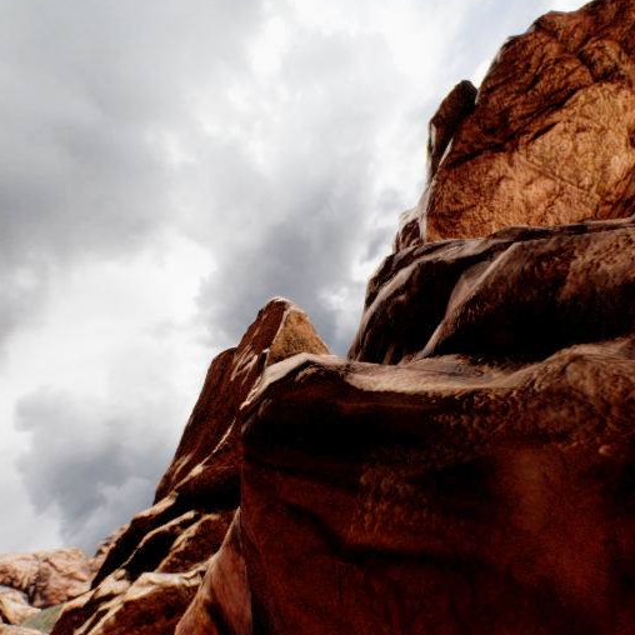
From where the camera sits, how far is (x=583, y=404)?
2.94m

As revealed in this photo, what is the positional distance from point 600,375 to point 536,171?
86.3ft

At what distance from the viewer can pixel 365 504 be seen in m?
3.49

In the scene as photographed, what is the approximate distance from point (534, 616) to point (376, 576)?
1138 millimetres

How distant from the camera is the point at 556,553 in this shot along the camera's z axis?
2.54 meters

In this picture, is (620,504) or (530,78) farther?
(530,78)

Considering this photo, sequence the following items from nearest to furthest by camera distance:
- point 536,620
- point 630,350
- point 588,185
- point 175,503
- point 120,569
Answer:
point 536,620 < point 630,350 < point 120,569 < point 175,503 < point 588,185

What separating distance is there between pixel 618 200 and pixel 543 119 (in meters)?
6.91

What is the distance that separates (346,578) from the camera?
3176 millimetres

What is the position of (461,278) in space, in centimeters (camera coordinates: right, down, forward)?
(257, -67, 706)

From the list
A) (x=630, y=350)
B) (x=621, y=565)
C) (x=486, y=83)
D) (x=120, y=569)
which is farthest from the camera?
(x=486, y=83)

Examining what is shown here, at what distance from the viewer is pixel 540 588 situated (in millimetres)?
2530

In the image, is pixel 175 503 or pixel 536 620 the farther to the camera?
pixel 175 503

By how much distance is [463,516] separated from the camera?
296cm

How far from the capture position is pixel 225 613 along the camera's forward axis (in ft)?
23.7

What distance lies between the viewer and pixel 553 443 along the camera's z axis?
282 cm

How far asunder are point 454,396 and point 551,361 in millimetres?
925

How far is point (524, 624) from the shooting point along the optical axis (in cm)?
250

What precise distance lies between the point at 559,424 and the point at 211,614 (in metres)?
7.92

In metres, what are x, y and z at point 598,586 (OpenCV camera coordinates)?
(1.77, 1.70, 2.33)

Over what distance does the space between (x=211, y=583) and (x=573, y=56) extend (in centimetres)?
3177

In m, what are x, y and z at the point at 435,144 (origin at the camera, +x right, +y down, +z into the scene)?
(9.30, -13.38, 31.87)

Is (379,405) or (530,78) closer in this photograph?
(379,405)
